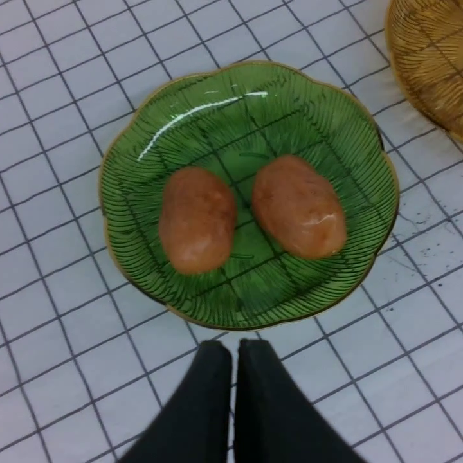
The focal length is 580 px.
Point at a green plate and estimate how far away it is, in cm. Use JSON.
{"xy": [234, 116], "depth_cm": 53.2}
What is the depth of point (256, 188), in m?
0.470
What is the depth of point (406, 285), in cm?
47.3
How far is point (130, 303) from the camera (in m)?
0.491
